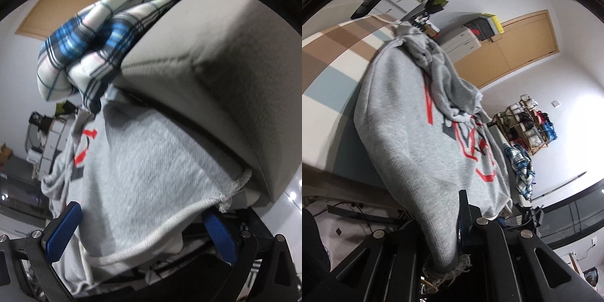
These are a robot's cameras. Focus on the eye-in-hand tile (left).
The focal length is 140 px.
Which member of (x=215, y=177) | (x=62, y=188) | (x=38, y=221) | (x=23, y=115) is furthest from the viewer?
(x=38, y=221)

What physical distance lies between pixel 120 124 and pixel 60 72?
0.242 feet

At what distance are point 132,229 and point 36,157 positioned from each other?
6.155ft

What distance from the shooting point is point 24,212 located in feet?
5.568

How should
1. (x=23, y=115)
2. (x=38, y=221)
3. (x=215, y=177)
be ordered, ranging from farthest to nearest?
1. (x=38, y=221)
2. (x=23, y=115)
3. (x=215, y=177)

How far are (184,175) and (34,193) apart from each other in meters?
2.393

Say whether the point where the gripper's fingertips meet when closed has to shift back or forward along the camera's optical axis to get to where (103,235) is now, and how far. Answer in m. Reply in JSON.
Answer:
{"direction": "back", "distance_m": 0.031}

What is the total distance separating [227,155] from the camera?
8.1 cm

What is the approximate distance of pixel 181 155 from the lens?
8.7 centimetres

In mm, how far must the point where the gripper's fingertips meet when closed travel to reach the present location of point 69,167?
309

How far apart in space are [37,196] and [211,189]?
2432mm

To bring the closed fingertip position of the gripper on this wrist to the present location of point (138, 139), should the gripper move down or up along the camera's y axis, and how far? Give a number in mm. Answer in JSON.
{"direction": "up", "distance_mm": 53}

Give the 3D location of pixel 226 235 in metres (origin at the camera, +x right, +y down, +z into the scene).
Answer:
(0.046, 0.049, 0.067)

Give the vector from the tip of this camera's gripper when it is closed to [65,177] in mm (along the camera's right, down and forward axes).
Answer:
(-229, 26, 217)

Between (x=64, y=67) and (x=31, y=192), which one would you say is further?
(x=31, y=192)

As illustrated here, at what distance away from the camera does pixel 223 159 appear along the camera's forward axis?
79 mm

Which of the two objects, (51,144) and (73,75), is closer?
(73,75)

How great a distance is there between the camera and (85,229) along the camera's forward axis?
0.101m

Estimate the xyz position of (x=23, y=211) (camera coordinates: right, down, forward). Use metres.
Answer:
(-2.309, 1.061, 1.670)

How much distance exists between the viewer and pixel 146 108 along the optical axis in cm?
11.7

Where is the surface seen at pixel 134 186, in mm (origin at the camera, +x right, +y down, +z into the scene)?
(-11, 25, 98)

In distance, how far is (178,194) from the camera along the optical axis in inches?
3.29

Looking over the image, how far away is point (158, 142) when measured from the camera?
0.097m

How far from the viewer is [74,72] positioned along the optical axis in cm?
8.2

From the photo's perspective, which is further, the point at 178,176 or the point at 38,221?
the point at 38,221

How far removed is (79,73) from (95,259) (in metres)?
0.139
